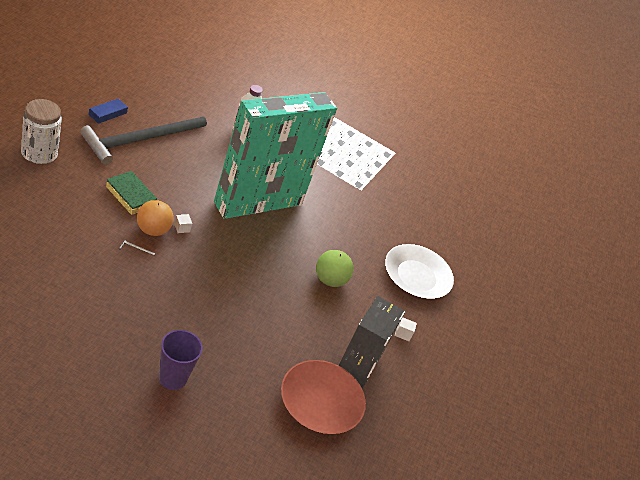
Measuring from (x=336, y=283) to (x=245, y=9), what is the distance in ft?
3.641

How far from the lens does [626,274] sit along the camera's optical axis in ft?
7.506

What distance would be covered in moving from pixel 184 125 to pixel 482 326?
0.858 meters

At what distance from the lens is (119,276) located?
5.947ft

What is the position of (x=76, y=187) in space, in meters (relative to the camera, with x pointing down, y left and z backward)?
(-0.115, 0.534, -1.954)

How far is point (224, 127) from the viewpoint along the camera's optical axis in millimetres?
2245

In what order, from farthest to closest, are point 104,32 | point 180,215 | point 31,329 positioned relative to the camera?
point 104,32 → point 180,215 → point 31,329

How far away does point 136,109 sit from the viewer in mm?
2197

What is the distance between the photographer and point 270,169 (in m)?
1.965

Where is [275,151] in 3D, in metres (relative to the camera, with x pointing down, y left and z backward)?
(-0.192, 0.096, -1.928)

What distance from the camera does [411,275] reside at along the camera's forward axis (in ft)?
6.734

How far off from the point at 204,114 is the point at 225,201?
1.195 feet

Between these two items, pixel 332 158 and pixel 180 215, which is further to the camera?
pixel 332 158

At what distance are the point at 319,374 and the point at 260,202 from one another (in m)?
0.465

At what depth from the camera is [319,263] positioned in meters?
1.928

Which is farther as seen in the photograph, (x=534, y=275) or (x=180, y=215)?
(x=534, y=275)

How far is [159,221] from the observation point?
1.871m
